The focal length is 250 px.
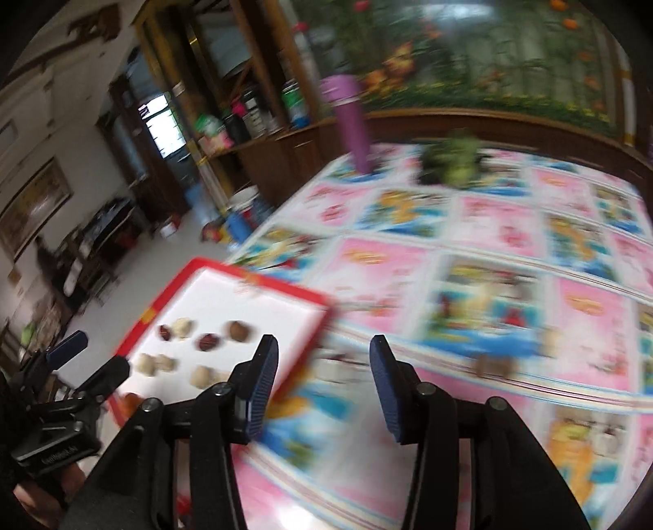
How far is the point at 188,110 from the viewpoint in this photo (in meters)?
1.472

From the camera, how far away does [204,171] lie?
179.4cm

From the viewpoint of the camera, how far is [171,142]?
156.26 inches

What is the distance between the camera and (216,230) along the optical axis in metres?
2.140

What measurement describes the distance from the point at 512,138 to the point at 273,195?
1.531 m

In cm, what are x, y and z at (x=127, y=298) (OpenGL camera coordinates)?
(-204.7, -24.0, -203.0)

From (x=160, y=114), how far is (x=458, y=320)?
19.534 feet

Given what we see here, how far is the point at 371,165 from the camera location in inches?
19.24

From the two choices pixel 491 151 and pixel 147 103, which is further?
pixel 147 103

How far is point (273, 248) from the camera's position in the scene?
0.381m

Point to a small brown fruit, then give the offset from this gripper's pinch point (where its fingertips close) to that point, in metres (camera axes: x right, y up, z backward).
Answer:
[494, 366], offset (0.146, -0.041, -0.040)

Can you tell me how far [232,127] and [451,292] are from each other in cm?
169.8

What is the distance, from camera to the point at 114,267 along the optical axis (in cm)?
287.3

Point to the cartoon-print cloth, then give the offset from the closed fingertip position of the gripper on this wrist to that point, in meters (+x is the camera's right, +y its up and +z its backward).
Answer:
(490, 253), offset (0.199, 0.063, -0.124)

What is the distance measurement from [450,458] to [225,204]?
2.277 m

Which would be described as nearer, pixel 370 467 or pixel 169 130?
pixel 370 467

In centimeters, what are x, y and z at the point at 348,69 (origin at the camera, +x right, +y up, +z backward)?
(13.4, 110.5, -100.2)

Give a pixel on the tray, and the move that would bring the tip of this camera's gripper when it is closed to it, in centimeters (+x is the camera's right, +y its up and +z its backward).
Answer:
(302,291), offset (-2.3, 2.0, -12.8)

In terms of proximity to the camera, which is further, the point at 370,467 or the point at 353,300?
the point at 353,300

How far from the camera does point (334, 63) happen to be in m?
1.008
